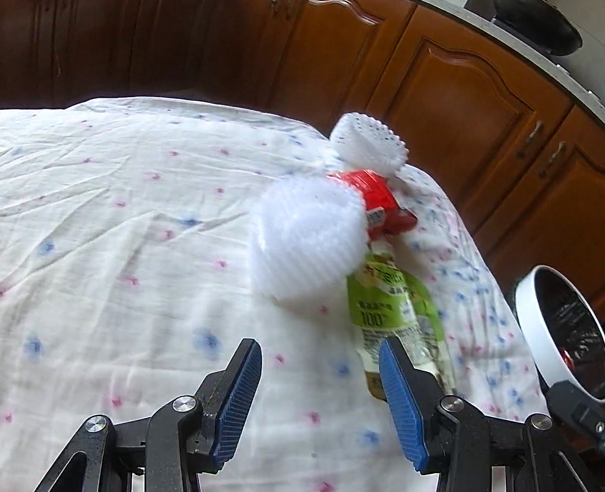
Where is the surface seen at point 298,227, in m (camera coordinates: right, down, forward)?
(-0.002, -0.011, 0.179)

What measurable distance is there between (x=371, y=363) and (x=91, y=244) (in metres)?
0.204

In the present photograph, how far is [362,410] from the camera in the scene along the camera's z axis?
6.43 inches

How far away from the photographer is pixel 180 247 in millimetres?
203

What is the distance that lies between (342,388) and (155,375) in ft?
0.349

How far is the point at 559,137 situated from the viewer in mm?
490

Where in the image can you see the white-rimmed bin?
[567,333]

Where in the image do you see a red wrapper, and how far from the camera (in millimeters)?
[378, 201], 242 millimeters

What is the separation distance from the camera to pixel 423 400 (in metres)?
0.075

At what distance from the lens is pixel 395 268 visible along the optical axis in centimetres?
23.3

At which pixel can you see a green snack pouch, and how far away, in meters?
(394, 308), 0.204 meters

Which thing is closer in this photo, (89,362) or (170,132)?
(89,362)

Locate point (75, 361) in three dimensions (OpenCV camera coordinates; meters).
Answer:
(-0.125, 0.060, 0.129)

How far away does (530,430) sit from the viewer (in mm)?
56

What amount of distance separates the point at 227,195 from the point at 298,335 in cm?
13.0

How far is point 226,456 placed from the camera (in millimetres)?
69

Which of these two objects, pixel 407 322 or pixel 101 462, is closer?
pixel 101 462

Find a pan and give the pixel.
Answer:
(536, 23)

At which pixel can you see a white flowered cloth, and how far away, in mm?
(78,247), 175 mm

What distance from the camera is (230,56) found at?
43.10 inches

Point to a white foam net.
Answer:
[307,242]

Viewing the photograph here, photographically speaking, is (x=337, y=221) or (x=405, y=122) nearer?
(x=337, y=221)

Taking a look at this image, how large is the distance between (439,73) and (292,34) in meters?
0.517
